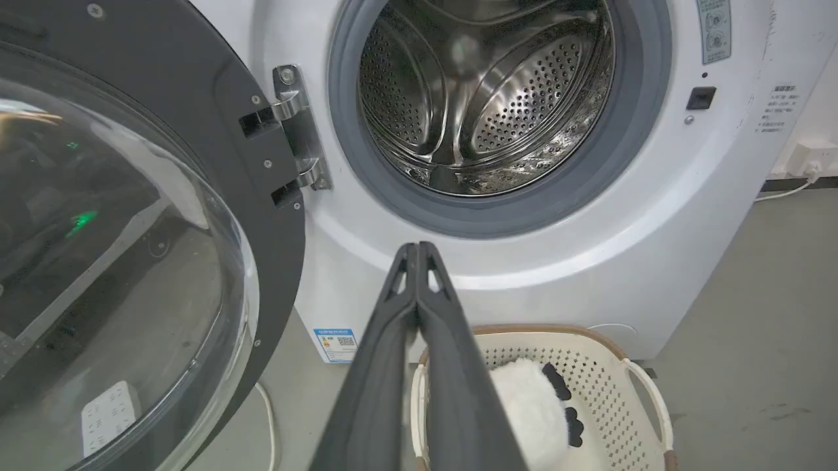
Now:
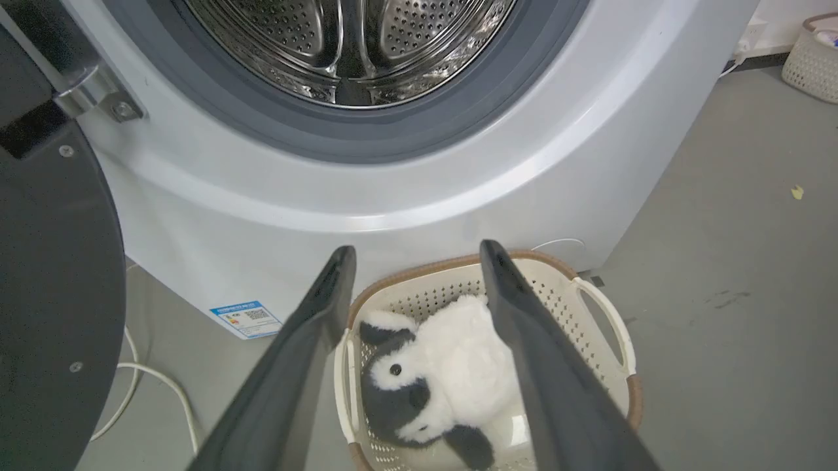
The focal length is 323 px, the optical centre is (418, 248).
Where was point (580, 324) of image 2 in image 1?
[626, 403]
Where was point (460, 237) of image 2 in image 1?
[524, 307]
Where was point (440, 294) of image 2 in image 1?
[500, 354]
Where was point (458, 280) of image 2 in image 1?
[517, 344]
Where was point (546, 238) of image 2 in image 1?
[600, 320]
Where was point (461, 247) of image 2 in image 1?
[523, 315]
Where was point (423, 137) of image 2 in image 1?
[508, 225]
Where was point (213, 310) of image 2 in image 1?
[316, 330]
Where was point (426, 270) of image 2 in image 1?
[492, 329]
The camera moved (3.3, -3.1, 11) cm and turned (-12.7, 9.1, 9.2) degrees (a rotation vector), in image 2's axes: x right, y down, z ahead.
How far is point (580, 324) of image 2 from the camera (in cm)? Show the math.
In image 1: (626, 403)
Lens distortion: small
With the camera's turn undone = (626, 403) rotated by (12.7, -9.1, -9.2) degrees = (563, 288)
Shift in y = 288 - 324 = -36 px
Pixels from centre = 288 - 248 = 40 px
Depth = (focal length * move down - pixels from centre * move ahead) / shift = (323 * (-3.1) - 40 * 11) / (-36) = (-1001.3 - 440) / (-36) = -1441.3 / (-36) = 40.0 cm
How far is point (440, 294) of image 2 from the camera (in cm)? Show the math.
In image 1: (500, 354)
Lens distortion: small
With the camera's turn undone = (500, 354) rotated by (12.7, -9.1, -9.2) degrees = (454, 268)
Shift in y = 268 - 294 = -26 px
Pixels from centre = 268 - 248 = 20 px
Depth = (focal length * move down - pixels from centre * move ahead) / shift = (323 * (-3.1) - 20 * 11) / (-26) = (-1001.3 - 220) / (-26) = -1221.3 / (-26) = 47.0 cm
